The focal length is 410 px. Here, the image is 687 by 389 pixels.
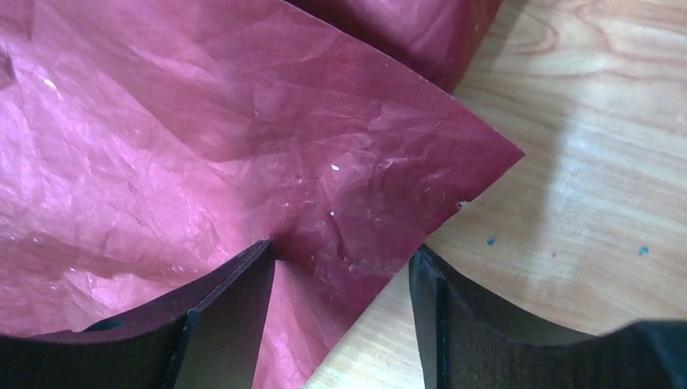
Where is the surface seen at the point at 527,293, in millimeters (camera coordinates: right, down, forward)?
(65, 35, 142)

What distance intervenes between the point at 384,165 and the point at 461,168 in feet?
0.080

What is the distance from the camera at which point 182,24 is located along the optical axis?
14.0 cm

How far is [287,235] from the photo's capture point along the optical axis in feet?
0.507

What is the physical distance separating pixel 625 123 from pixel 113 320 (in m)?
0.140

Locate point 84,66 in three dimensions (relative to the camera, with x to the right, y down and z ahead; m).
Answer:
(-0.098, -0.049, 0.157)

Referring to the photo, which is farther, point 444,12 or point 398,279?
point 398,279

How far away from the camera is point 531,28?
118 mm

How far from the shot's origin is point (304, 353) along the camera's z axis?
17.4cm

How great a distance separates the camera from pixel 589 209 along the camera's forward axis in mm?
127

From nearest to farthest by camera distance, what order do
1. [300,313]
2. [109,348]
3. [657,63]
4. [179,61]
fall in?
[109,348] < [657,63] < [179,61] < [300,313]

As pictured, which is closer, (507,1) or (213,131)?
(507,1)

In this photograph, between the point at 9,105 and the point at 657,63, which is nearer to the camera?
the point at 657,63

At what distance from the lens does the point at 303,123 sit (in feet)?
0.461

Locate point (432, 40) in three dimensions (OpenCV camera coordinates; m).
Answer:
(0.027, -0.046, 0.120)

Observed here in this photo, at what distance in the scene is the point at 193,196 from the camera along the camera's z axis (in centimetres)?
16.4

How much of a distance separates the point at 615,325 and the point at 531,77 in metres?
0.089

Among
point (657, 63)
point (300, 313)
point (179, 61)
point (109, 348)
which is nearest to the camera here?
point (109, 348)

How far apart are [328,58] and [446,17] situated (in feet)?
0.122

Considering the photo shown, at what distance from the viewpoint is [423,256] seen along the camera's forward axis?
12.5 cm

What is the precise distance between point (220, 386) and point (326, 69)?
0.094m

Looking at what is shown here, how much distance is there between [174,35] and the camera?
0.142 meters

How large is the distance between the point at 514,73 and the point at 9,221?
0.213 m
